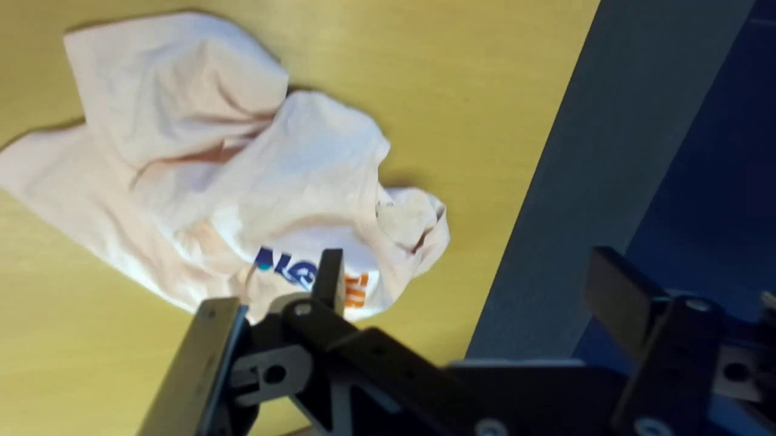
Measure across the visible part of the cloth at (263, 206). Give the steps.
True size ≈ 34.4 cm
Opposite edges: (76, 80), (397, 296)
Size in pixels = √((397 − 76)² + (296 − 80)²) = 387 px
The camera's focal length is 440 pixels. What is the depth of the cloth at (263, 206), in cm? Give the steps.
Distance from the camera = focal length × true size ÷ size in pixels = 440 × 34.4 ÷ 387 = 39.1 cm
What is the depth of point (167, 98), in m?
0.349
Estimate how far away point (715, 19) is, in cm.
125.2
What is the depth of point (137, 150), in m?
0.358
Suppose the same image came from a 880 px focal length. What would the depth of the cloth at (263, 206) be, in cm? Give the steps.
Distance from the camera = focal length × true size ÷ size in pixels = 880 × 34.4 ÷ 387 = 78.2 cm
